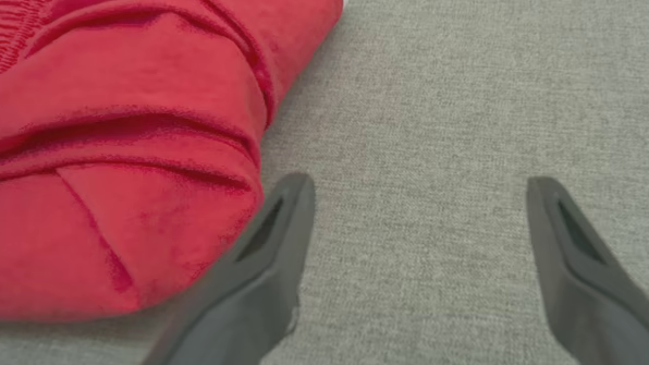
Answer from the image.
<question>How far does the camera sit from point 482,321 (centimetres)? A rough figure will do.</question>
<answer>Seen from the camera, point 482,321 lies at a depth of 15 cm.</answer>
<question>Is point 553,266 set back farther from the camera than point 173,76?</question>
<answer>No</answer>
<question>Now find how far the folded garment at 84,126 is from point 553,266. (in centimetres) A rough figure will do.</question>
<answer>Between point 553,266 and the folded garment at 84,126, the distance is 14 cm.</answer>
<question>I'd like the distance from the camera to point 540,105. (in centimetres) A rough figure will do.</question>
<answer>The distance between the lens and point 540,105 is 19 cm.</answer>
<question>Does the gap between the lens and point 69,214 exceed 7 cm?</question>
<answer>Yes</answer>
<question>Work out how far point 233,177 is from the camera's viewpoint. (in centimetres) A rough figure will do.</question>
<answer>The z-distance from the camera to point 233,177 is 16 cm.</answer>
